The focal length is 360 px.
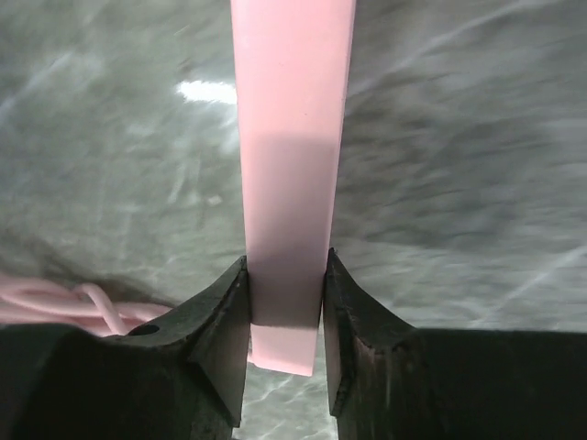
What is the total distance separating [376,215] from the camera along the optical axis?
0.153m

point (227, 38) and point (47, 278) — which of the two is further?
point (47, 278)

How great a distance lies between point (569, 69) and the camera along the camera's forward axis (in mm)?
109

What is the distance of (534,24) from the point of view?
4.12 inches

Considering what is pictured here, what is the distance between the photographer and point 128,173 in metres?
0.166

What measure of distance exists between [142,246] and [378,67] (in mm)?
147

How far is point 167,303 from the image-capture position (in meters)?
0.218

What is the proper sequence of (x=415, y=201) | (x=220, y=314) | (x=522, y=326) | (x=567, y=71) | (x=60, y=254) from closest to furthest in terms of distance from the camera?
(x=220, y=314) → (x=567, y=71) → (x=415, y=201) → (x=522, y=326) → (x=60, y=254)

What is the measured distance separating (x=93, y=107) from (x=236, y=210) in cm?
7.3

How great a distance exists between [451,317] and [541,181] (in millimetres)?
80

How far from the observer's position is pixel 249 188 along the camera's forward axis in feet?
0.355

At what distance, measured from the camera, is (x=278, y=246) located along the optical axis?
119 millimetres

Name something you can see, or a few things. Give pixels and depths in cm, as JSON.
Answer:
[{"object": "pink socket strip", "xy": [292, 137], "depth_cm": 9.8}]

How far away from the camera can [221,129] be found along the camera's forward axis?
144 mm

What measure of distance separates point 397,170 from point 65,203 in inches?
6.54

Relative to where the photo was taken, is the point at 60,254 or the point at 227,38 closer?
the point at 227,38

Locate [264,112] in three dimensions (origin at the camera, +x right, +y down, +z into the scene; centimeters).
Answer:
(-0.9, -2.8, 9.5)

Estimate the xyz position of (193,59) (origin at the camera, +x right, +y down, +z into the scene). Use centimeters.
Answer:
(-3.9, -5.8, 13.0)
